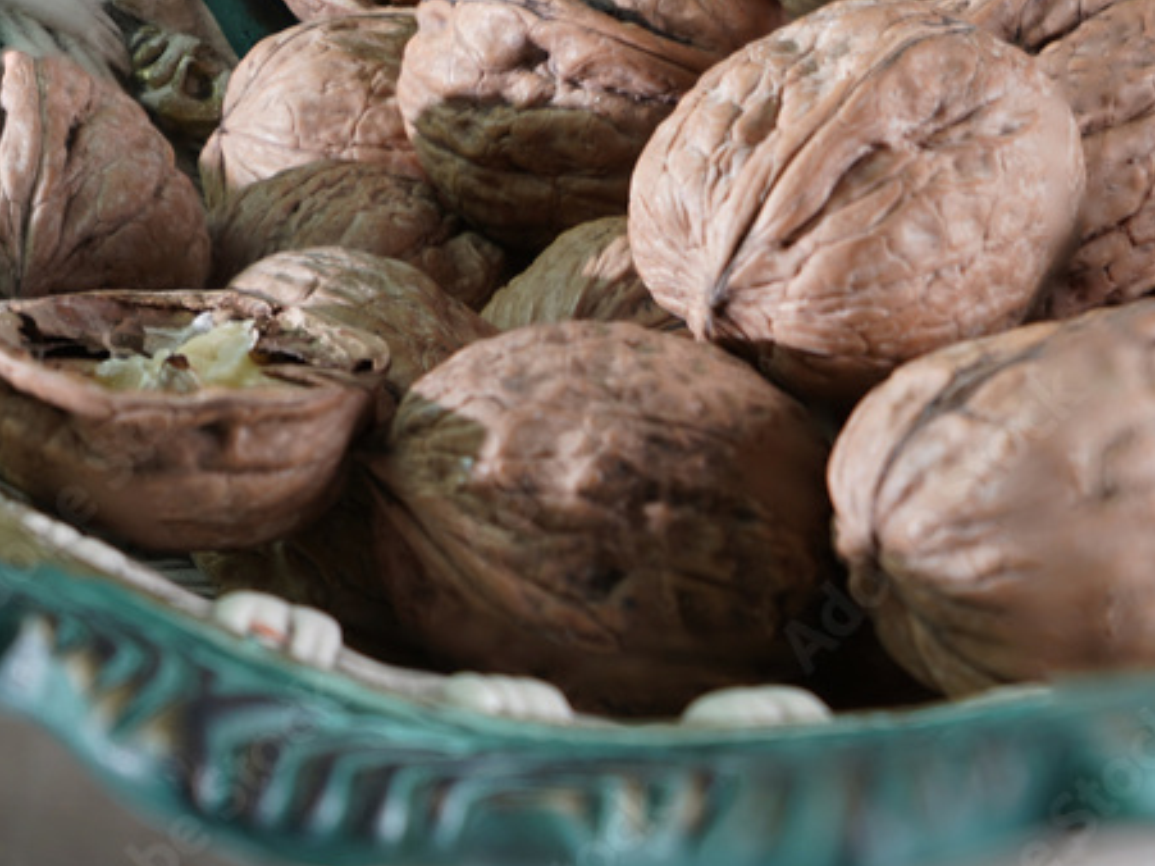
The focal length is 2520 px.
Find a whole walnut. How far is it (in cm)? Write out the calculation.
Location: (605, 516)
Opposite edges: (375, 475), (825, 552)
Size in pixels = sqrt((825 - 375)**2 + (552 - 475)**2) = 457 px
Actual size ~ 3.9 cm
Depth = focal length * actual size / size in pixels = 2520 * 3.9 / 457 = 21.5 cm
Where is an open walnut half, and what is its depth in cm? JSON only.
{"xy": [165, 408], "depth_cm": 20.6}
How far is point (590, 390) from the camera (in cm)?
21.7
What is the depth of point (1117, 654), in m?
0.194
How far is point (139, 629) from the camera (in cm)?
18.4
